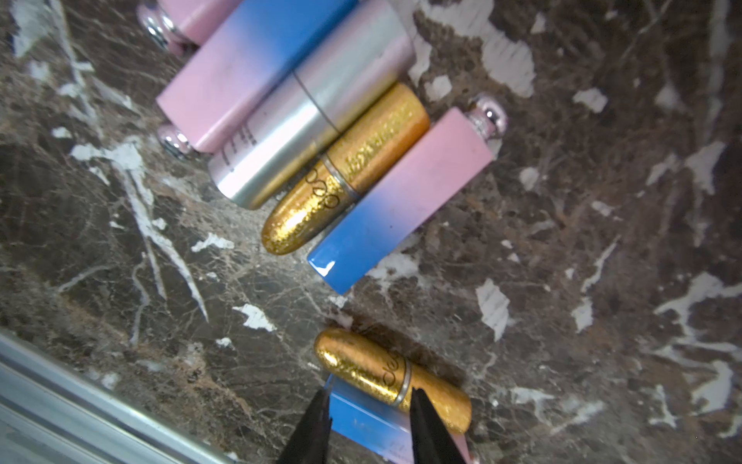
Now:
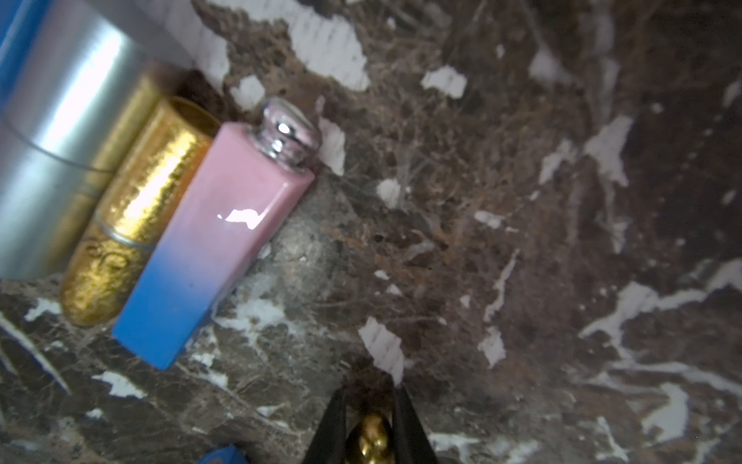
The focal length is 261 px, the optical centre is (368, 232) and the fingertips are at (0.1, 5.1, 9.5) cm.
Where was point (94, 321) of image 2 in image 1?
[282, 252]
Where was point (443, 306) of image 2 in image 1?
[550, 275]
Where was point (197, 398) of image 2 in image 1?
[321, 335]
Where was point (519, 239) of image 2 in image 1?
[622, 227]
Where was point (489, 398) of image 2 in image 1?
[570, 359]
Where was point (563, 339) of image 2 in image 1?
[641, 313]
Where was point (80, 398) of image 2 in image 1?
[215, 326]
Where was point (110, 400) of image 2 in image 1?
[242, 331]
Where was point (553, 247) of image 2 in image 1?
[647, 236]
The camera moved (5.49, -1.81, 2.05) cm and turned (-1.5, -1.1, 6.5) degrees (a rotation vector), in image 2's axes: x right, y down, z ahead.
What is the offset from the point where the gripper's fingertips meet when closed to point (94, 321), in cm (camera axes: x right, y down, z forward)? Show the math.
In image 1: (282, 252)
Lens distortion: small
With the camera's turn undone = (282, 252) rotated by (1.5, 1.1, -6.5) degrees = (290, 254)
Disparity in x = 290 - 94 = 196 px
Pixels from centre = 290 - 368 = -78 px
Depth = (focal length * move right - pixels from centre * move ahead) / disparity = (261 * 5.49 - (-78) * 2.05) / 196 = (1432.89 - (-159.9)) / 196 = 1592.79 / 196 = 8.1 cm
Right of the camera ~ -8.6 cm
Down from the camera ~ 2.6 cm
Offset = (right, down, depth) - fingertips = (-8.6, 2.6, 8.1) - (0.1, 5.1, 9.5) = (-8.7, -2.5, -1.4) cm
Between the fingers? no
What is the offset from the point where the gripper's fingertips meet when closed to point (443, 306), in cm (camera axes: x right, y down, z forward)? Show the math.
In image 1: (550, 275)
Lens distortion: small
With the camera's turn undone = (550, 275) rotated by (1.5, 1.1, -6.5) degrees = (560, 247)
Disparity in x = 560 - 443 = 117 px
Pixels from centre = 560 - 368 = 192 px
Depth = (focal length * move right - pixels from centre * move ahead) / disparity = (261 * 5.49 - 192 * 2.05) / 117 = (1432.89 - 393.6) / 117 = 1039.29 / 117 = 8.9 cm
Right of the camera ~ 2.6 cm
Down from the camera ~ 2.3 cm
Offset = (right, down, depth) - fingertips = (2.6, 2.3, 8.9) - (0.1, 5.1, 9.5) = (2.5, -2.8, -0.6) cm
Between the fingers? no
